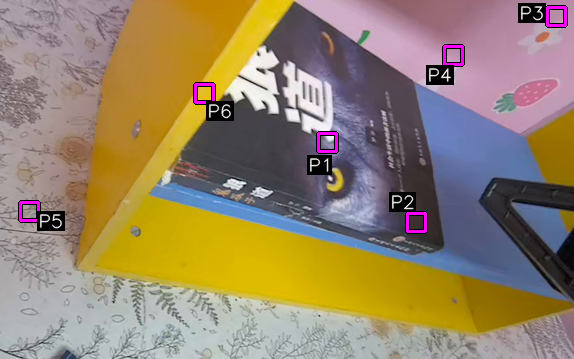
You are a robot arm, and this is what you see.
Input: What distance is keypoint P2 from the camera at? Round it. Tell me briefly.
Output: Maybe 13 in.
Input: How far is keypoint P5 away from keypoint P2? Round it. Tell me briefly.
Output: The distance is about 12 in.
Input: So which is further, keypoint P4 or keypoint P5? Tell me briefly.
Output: The farther one is keypoint P4.
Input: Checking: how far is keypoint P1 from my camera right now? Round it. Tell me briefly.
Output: 12 in.
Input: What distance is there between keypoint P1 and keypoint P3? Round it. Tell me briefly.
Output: Around 23 in.
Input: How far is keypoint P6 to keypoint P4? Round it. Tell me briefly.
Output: Estimated: 25 in.
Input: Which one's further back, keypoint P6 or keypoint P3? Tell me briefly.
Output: Looks like keypoint P3.
